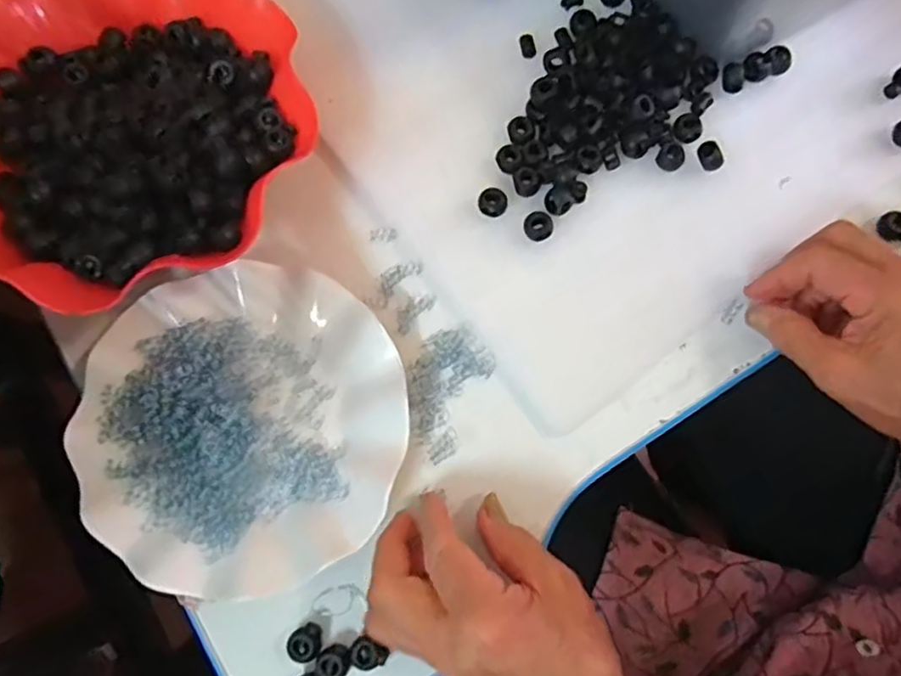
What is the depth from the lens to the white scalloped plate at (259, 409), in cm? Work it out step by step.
Edges: (64, 433), (408, 433)
Physical span across the view ≈ 19.6 cm
Span in pixels = 408 - 64 = 344 px
Focal length ≈ 650 px
Depth = focal length · physical span / span in pixels = 650 · 19.6 / 344 = 37.0 cm
